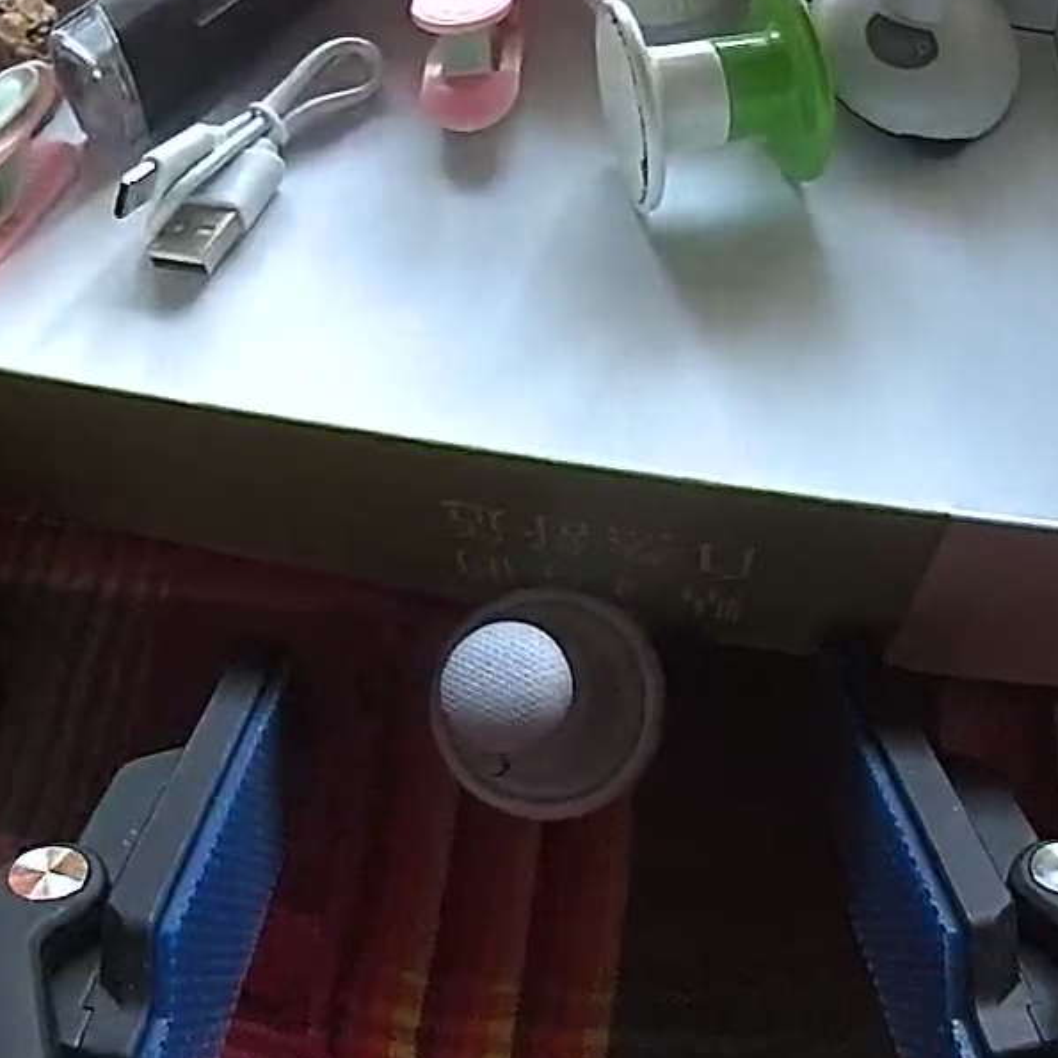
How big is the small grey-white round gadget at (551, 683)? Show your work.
Physical size ≈ 2.5 cm
Edges: (525, 817), (570, 592)
Size in the image = √((570 - 525)² + (817 - 592)²) = 229 px
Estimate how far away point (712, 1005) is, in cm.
10.1
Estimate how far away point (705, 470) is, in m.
0.142
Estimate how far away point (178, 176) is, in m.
0.168
